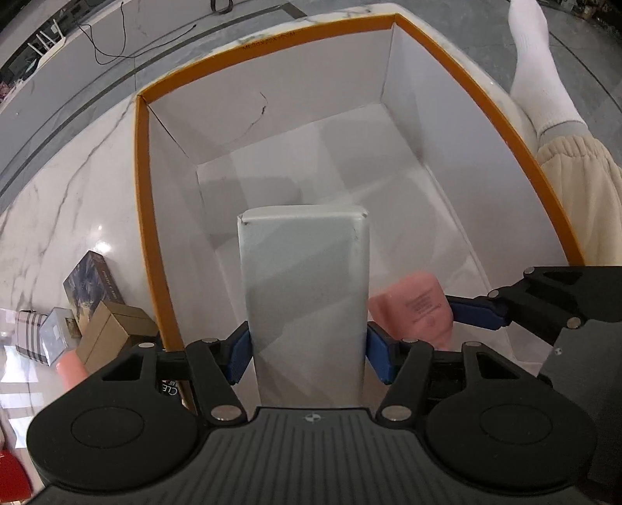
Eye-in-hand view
Quick one: the flat white box at (x=305, y=280) nearer the lens than the brown cardboard box at (x=113, y=334)? Answer: yes
how far is the spot at pixel (x=214, y=159) from the pink bottle at (x=416, y=307) in real life Answer: approximately 22.6 cm
What's the spatial distance between the brown cardboard box at (x=113, y=334) and the spot at pixel (x=495, y=189)? Answer: approximately 29.8 cm
What's the depth to the dark patterned box at (x=93, y=284)? Answer: approximately 22.2 cm
Does the gap between the lens and the spot at pixel (x=339, y=241) exceed 5 cm? Answer: yes
What's the depth of the spot at pixel (x=327, y=339) in this frame? Answer: approximately 12.9 cm
If you measured from the camera, how much farther would the spot at pixel (x=70, y=243) be than the pink bottle at (x=416, y=307)? Answer: approximately 9.9 cm
